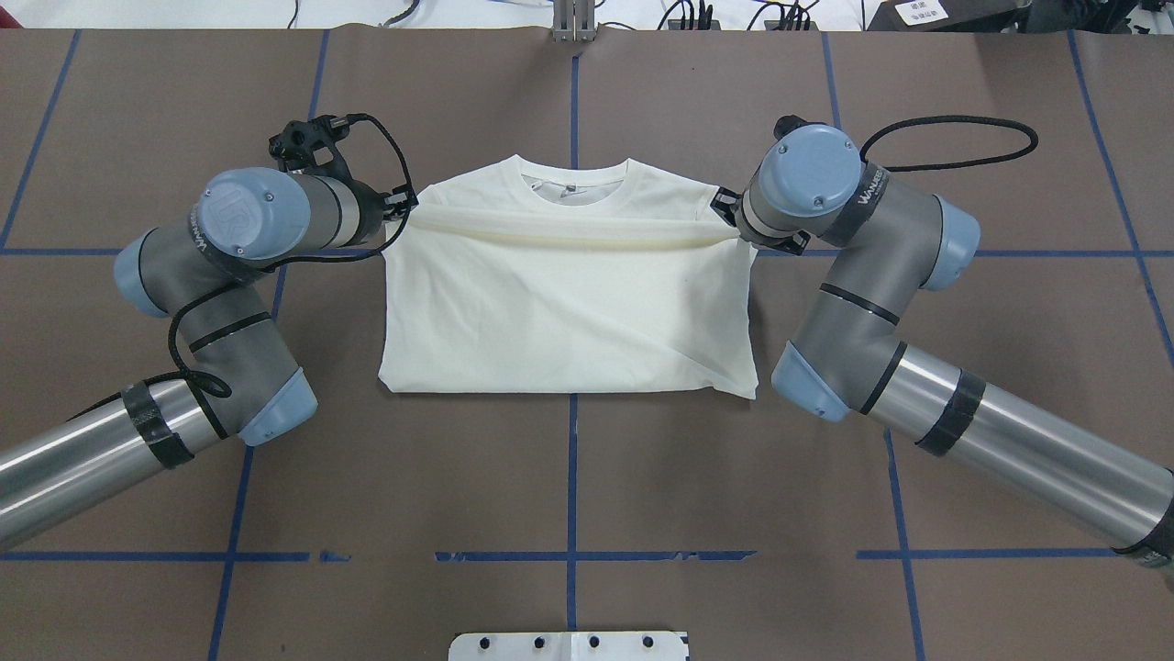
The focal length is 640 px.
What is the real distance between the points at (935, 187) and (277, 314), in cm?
94.7
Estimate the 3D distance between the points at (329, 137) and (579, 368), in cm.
39.1
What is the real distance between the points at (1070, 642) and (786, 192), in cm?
63.9
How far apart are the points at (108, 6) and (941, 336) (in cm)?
152.7
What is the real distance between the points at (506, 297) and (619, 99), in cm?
37.3
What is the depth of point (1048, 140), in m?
0.98
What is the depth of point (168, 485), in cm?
77.9
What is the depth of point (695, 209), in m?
0.92
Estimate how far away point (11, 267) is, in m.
0.88
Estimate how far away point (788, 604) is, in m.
0.74
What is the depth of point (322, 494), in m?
0.78
